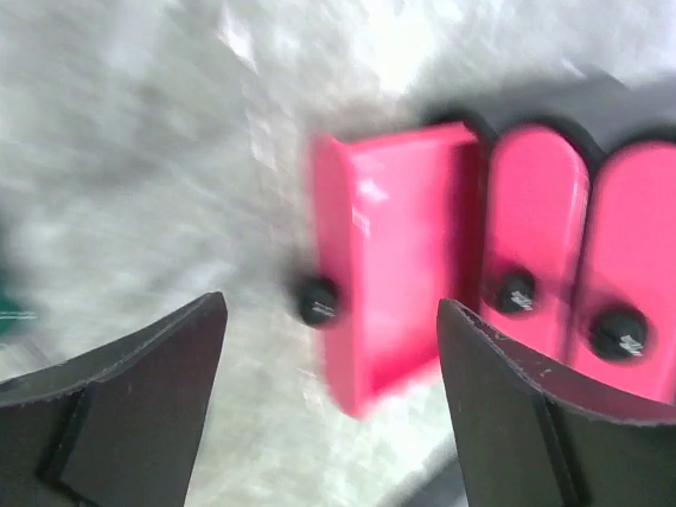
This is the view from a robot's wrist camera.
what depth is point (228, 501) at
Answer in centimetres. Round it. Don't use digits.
thirty centimetres

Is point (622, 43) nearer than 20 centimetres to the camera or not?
no

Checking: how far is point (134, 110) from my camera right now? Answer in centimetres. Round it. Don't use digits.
twenty centimetres

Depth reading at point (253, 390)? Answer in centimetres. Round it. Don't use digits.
twenty-nine centimetres

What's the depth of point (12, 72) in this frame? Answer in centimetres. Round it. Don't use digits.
seventeen centimetres

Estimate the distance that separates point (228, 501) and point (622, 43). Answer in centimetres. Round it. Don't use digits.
fifty-five centimetres

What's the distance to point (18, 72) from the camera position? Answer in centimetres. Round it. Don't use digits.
seventeen centimetres

